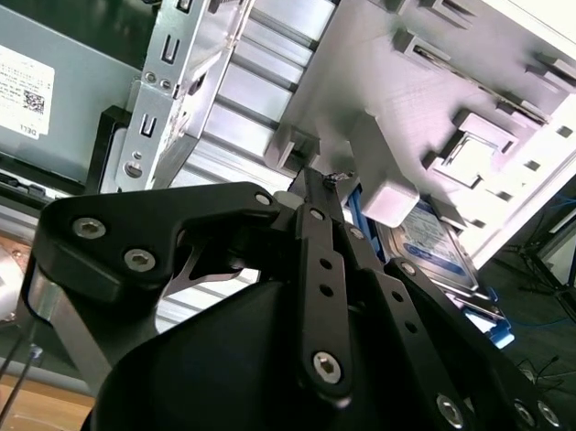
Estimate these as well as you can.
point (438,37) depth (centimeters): 29.6
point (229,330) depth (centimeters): 7.0
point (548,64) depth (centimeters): 29.1
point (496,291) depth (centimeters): 154.7
